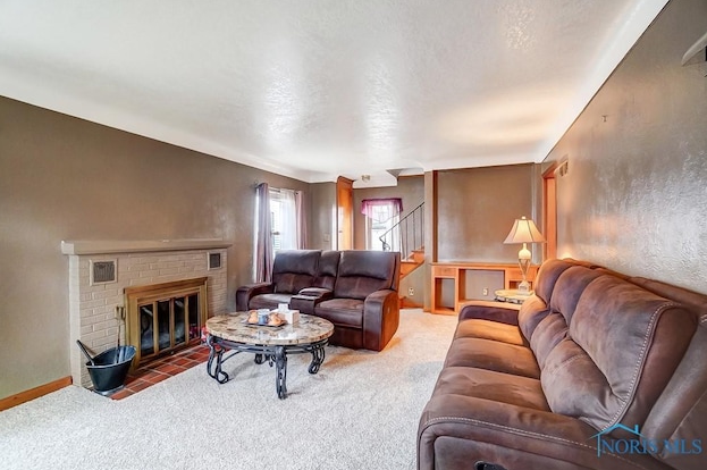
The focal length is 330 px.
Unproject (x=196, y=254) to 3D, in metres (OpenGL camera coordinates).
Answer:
(-1.81, -0.23, -3.87)

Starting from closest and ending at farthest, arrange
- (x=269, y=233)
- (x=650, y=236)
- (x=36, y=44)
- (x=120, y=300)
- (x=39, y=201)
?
(x=650, y=236), (x=36, y=44), (x=39, y=201), (x=120, y=300), (x=269, y=233)

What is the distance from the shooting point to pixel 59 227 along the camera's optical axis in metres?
2.69

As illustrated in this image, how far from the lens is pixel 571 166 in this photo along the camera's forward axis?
309 centimetres

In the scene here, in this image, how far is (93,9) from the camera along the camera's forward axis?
168 centimetres

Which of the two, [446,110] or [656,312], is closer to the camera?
[656,312]

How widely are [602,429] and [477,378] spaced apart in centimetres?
65

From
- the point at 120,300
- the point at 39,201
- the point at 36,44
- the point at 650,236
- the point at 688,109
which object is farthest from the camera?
the point at 120,300

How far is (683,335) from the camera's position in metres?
1.02

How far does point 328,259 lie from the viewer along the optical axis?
452 cm

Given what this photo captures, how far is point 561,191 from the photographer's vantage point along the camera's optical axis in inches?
139

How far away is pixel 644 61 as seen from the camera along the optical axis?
5.61ft

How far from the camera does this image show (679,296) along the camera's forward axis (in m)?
1.23

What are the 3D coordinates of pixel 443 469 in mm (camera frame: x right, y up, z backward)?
(316, -827, -1176)

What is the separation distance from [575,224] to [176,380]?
3.71 metres

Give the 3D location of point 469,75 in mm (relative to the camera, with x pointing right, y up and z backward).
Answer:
(828, 1142, -2401)

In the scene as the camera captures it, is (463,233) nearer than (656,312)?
No

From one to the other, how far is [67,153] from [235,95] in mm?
1467

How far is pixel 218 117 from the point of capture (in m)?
3.23

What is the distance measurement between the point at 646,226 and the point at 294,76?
230cm

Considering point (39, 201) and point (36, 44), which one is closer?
point (36, 44)

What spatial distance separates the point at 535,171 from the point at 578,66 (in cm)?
299

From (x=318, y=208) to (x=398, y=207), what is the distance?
68.0 inches
